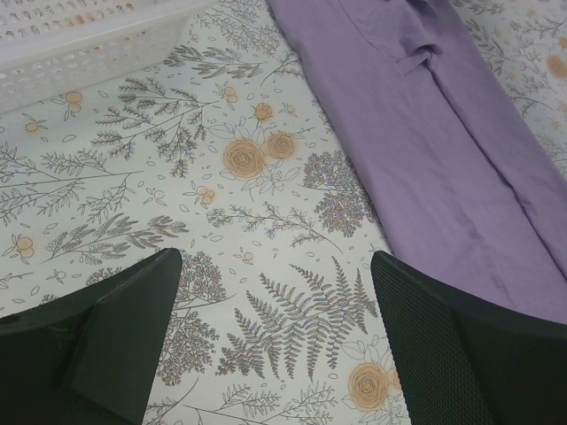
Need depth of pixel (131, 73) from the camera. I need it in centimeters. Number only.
32.0
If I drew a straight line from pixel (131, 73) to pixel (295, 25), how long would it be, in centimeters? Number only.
17.9
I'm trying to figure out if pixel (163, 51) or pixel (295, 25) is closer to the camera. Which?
pixel (163, 51)
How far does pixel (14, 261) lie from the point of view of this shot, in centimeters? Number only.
25.9
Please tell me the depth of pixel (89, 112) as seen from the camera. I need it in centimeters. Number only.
30.1
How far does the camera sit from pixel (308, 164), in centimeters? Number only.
34.7
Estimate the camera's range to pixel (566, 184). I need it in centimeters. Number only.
43.2
